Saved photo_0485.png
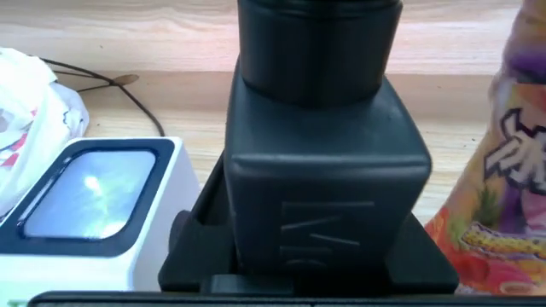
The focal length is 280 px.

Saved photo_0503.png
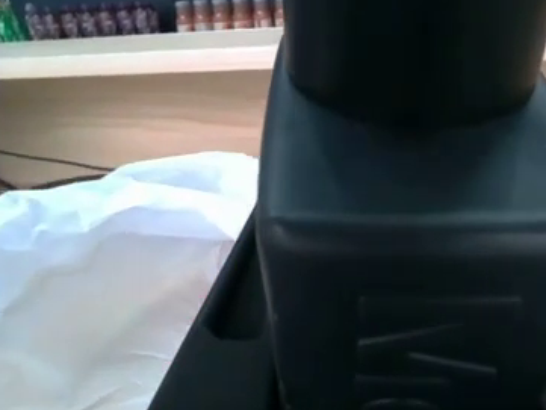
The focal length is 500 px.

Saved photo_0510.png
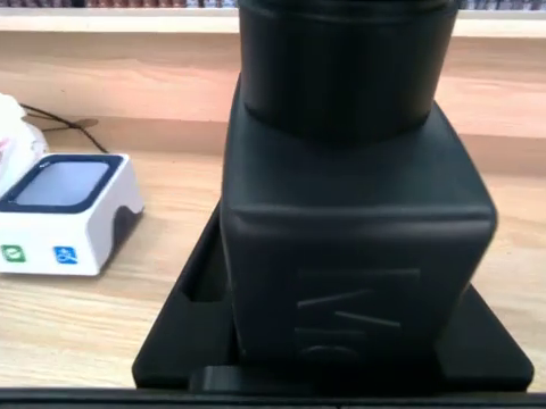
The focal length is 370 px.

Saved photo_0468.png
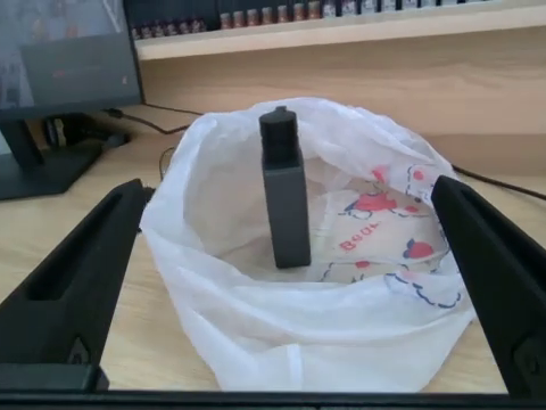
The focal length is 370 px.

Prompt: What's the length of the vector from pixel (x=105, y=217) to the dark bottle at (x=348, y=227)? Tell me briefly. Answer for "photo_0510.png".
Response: approx 13 in

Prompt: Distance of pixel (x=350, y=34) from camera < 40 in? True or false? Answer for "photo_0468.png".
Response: True.

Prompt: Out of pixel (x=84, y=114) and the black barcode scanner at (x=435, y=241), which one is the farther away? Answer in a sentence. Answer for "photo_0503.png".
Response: That's pixel (x=84, y=114).

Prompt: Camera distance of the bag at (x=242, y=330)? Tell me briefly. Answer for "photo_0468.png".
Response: Looks like 10 in.

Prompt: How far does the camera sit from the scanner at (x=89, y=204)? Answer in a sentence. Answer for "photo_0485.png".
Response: The camera is 7 in from the scanner at (x=89, y=204).

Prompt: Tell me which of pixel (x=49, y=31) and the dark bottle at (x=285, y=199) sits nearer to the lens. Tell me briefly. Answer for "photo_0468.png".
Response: The dark bottle at (x=285, y=199), it seems.

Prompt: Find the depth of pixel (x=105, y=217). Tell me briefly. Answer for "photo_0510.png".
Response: Looks like 13 in.

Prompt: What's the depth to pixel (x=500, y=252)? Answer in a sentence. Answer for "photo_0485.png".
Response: It's 5 in away.

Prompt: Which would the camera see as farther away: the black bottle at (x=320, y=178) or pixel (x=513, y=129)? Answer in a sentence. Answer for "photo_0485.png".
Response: It's pixel (x=513, y=129).

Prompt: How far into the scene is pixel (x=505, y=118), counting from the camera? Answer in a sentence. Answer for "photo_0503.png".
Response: It's about 2 in away.

